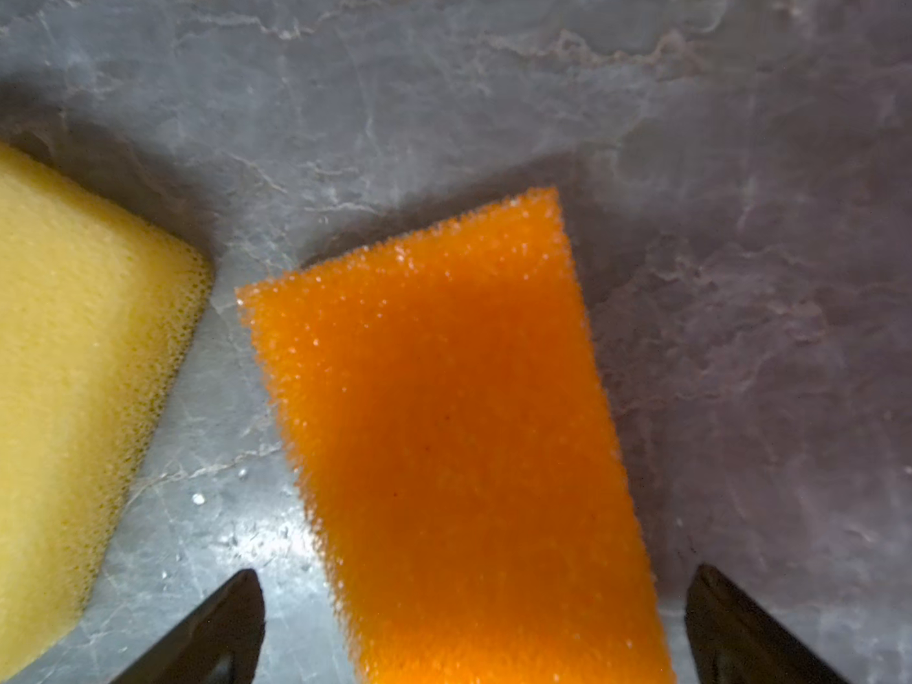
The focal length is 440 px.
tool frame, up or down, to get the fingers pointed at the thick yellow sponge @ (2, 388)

up

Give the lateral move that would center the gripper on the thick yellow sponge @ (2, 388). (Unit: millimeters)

97mm left

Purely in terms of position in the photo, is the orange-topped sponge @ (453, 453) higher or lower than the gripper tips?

higher

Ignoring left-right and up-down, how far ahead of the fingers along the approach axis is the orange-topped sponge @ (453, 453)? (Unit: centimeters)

1.5cm

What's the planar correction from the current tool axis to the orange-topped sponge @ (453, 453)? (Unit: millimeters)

4mm left; 25mm up

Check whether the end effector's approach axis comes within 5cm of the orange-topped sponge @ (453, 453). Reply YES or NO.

YES

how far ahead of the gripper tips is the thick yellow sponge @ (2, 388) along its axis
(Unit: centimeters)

1.4cm

